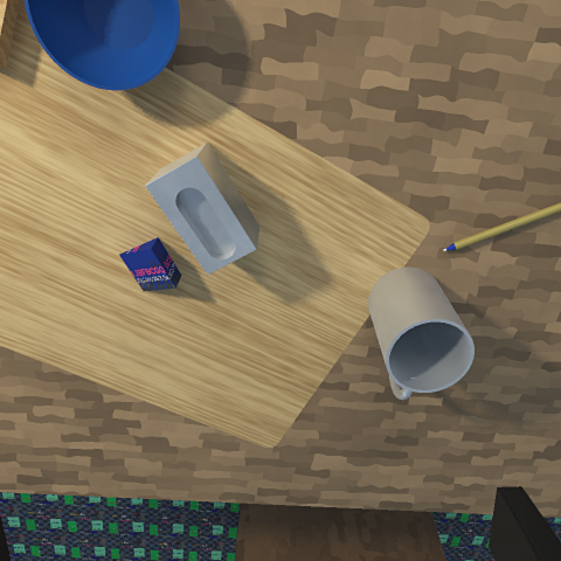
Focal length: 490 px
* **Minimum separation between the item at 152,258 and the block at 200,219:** 4.3 cm
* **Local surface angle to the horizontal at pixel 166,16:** 52°
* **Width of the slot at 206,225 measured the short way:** 2.6 cm
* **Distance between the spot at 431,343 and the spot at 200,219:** 26.7 cm
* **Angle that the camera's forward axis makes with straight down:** 26°
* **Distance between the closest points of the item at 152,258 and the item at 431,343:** 20.0 cm
